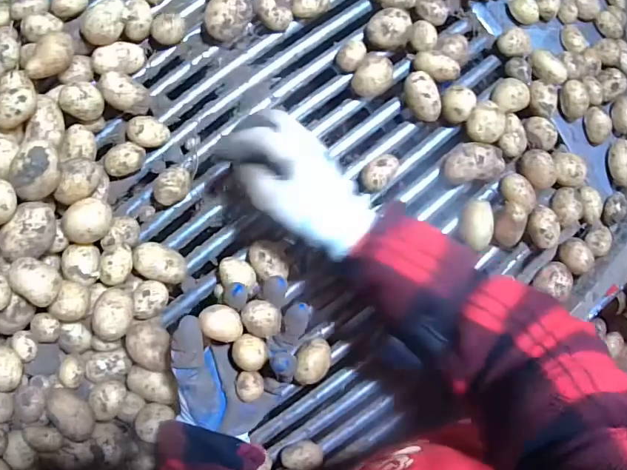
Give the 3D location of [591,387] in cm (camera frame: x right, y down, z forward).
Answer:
(18.7, 9.3, 24.4)

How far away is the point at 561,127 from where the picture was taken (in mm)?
557

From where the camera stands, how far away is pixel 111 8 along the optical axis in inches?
16.23

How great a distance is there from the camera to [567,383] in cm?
25.5

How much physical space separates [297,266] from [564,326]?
0.297 metres

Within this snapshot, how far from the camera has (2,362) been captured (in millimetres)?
348

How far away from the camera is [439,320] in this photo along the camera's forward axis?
37.1 centimetres

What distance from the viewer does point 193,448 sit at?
373 mm

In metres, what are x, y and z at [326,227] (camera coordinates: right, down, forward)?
(0.011, -0.006, 0.387)

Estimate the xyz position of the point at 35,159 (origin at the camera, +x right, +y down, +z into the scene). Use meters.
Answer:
(-0.253, -0.074, 0.359)

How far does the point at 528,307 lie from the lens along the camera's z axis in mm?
348

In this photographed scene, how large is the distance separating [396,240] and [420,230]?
2.9 cm

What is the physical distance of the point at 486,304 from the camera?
0.355 m

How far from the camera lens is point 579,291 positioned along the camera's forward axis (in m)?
0.519

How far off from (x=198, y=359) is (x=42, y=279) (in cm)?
16.5
